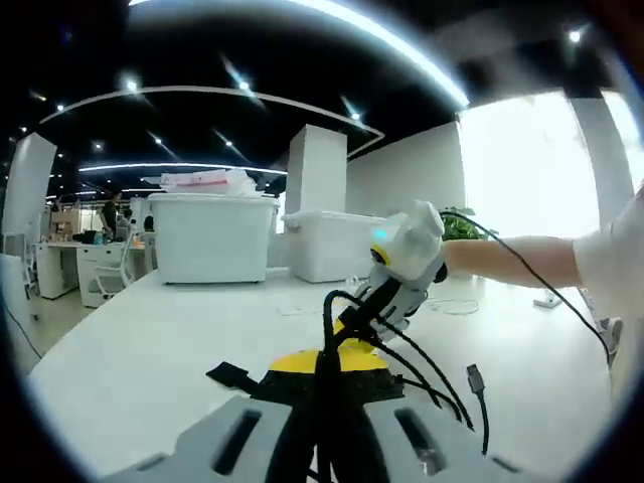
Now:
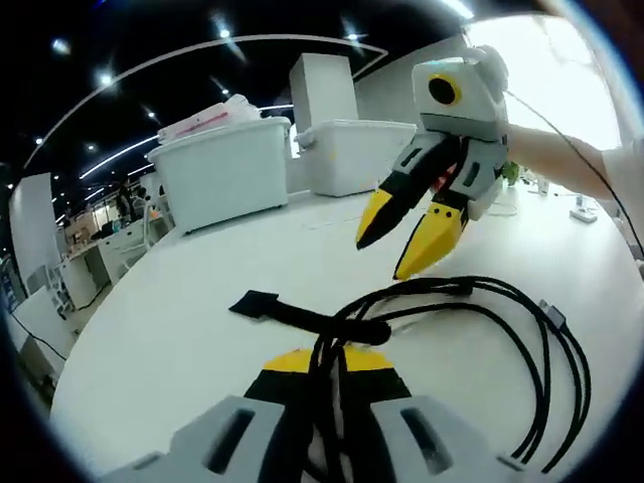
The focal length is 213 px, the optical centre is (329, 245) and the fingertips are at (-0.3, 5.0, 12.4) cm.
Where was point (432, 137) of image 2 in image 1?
[379, 277]
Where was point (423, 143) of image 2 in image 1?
[373, 282]
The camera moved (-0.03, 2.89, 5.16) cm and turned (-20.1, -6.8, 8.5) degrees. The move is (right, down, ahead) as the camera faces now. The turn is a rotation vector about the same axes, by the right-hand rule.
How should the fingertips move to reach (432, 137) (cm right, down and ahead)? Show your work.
In image 1: (379, 277)
Lens distortion: too large to triangulate
Depth by eye ~ 15.8 cm
Right of the camera ~ 9.3 cm
Down from the camera ~ -9.8 cm
Offset = (right, down, depth) - fingertips = (9.3, -9.8, 15.8) - (-0.3, 5.0, 12.4) = (9.6, -14.8, 3.4) cm
Between the fingers? no
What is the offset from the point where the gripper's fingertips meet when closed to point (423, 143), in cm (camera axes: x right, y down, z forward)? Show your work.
In image 1: (373, 282)
Lens distortion: too large to triangulate
Depth by eye ~ 16.1 cm
Right of the camera ~ 8.4 cm
Down from the camera ~ -9.1 cm
Offset = (right, down, depth) - fingertips = (8.4, -9.1, 16.1) - (-0.3, 5.0, 12.4) = (8.7, -14.1, 3.7) cm
Between the fingers? no
